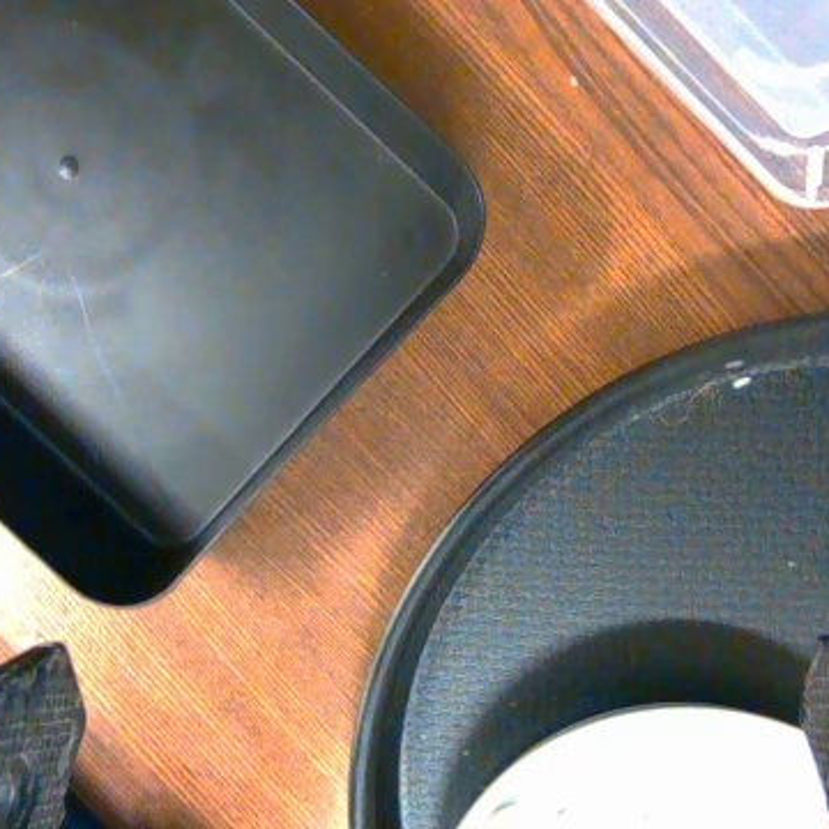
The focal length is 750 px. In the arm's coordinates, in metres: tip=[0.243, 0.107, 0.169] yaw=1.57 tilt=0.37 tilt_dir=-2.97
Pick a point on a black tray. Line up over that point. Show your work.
Black tray: pixel (148, 206)
Where the gripper would land: (480, 465)
Gap right in the image: about -0.121 m
Gap up in the image: about 0.092 m
Image right, in the arm's axes = (cos(yaw), sin(yaw)) = (cos(1.57), sin(1.57)) = (0.001, 1.000)
Image up, in the arm's axes = (-sin(yaw), cos(yaw)) = (-1.000, 0.001)
Move = gap right * image right + gap up * image up = -0.121 * (0.001, 1.000) + 0.092 * (-1.000, 0.001) = (-0.092, -0.121) m
Goal = tip + move = (0.243, 0.107) + (-0.092, -0.121) = (0.151, -0.014) m
Distance to move = sqrt((-0.092)^2 + (-0.121)^2) = 0.152 m
Already lined up (within 0.02 m)? 0.152 >= 0.02, so no
